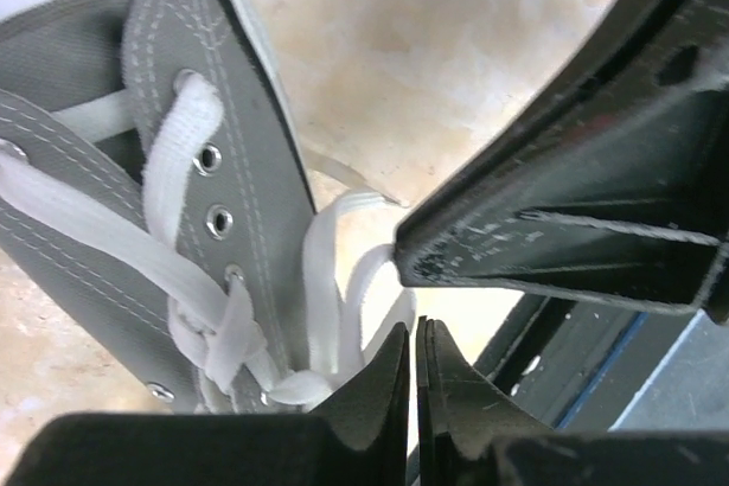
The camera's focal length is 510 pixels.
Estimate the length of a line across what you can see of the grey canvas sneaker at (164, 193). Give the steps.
True span ≈ 7.9 cm
Opposite edges: (37, 282), (286, 109)
Span in pixels = √((286 − 37)² + (282 − 109)²) = 303 px
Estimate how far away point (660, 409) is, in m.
0.40
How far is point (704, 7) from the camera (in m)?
0.10
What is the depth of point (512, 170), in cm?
12.0
